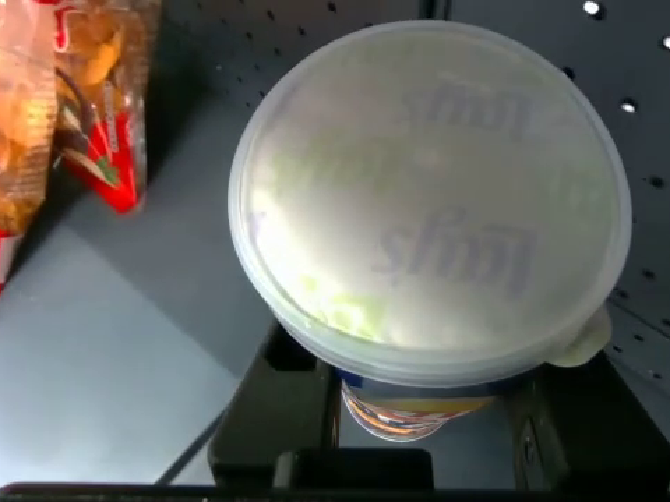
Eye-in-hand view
### the point at <23, 257> further than 20 cm from cam
Yes

### What's the 3D distance the point at <247, 173> to the point at <239, 31> in cm?
29.7 cm

### Estimate the camera's range to the point at <239, 31>. In cm, please.
33.4 cm

### how far apart the point at <137, 381> and the point at <23, 257>
In cm, please.
13.2 cm

### Compute the depth of the point at <257, 130> in camera coordinates. In cm, please.
8.3 cm

